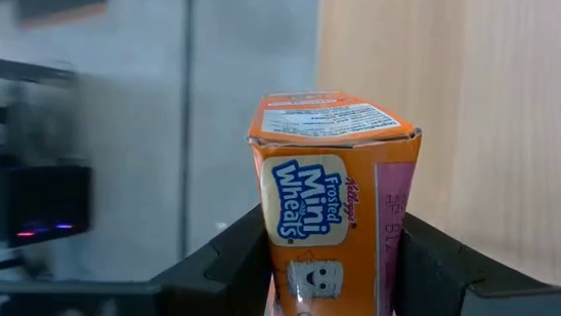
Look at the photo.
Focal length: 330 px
- Estimate the camera's range to the small orange cardboard cereal box @ (330, 213). Measure in metres.
- I'd say 0.08 meters.
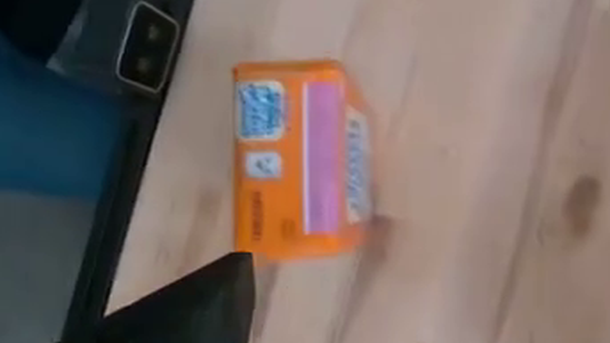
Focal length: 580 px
- Estimate the camera's range to the spot at (237, 271). Measure in metres.
- I'd say 0.10 meters.
